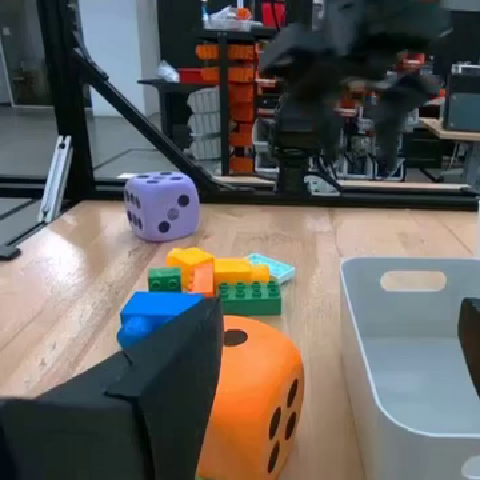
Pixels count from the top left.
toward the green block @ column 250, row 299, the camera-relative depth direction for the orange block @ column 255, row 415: farther
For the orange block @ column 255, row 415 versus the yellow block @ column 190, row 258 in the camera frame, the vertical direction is down.
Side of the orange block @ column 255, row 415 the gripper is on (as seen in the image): right
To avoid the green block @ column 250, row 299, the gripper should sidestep right.
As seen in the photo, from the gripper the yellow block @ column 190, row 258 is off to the left.
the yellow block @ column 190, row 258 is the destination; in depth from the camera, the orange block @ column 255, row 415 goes farther
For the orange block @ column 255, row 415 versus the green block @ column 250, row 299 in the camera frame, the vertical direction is down.
